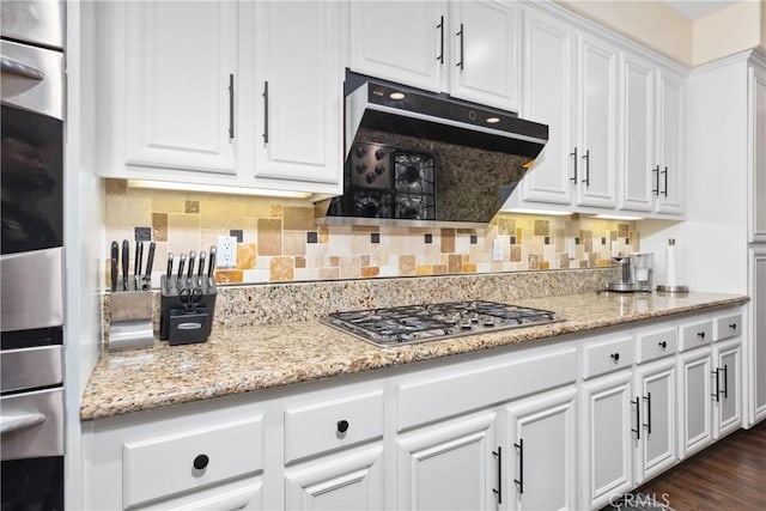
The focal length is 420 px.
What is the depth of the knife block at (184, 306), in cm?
127.1
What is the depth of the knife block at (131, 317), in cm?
118.8
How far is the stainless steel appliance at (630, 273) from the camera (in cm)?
271.7
